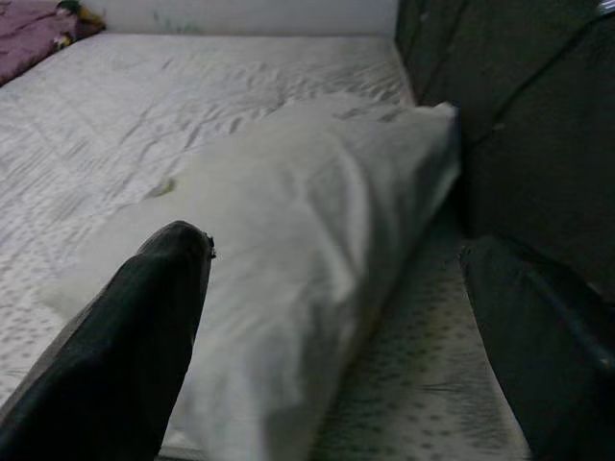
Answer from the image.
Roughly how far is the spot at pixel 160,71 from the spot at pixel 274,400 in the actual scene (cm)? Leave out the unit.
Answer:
110.9
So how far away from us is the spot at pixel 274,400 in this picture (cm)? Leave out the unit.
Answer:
28.2
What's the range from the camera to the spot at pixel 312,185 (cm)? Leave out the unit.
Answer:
42.5
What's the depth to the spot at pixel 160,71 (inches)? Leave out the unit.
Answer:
44.7
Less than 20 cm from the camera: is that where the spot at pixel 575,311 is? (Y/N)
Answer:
Y
